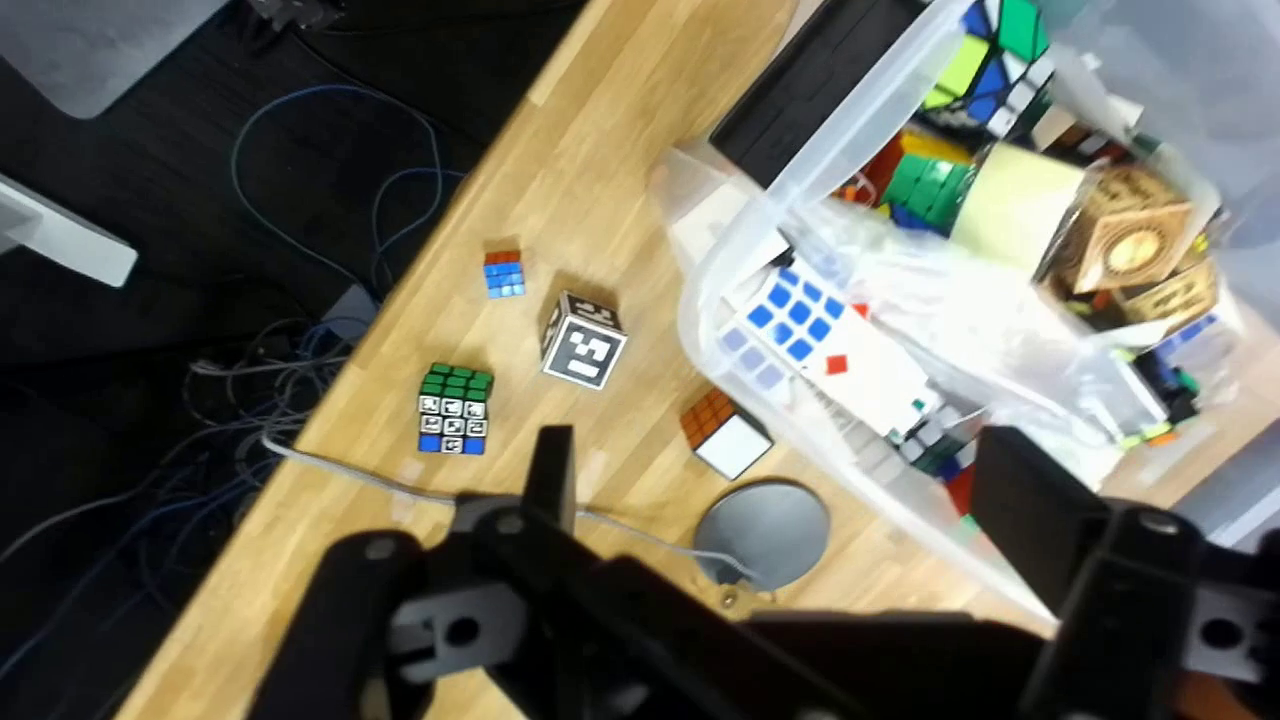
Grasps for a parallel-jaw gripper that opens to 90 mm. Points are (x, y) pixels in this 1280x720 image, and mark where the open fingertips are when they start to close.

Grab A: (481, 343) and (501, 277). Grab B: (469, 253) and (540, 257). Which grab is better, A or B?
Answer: B

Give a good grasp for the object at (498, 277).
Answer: [[475, 269], [535, 265]]

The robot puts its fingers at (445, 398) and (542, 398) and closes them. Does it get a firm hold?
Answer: No

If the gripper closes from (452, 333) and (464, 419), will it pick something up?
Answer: No

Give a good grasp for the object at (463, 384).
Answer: [[411, 400], [500, 407]]

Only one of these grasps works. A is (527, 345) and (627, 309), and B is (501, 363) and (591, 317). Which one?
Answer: A

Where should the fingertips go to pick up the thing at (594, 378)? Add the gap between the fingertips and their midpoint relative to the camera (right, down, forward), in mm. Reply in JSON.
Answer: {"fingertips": [[530, 346], [631, 328]], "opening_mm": 86, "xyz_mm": [-49, -22, 614]}

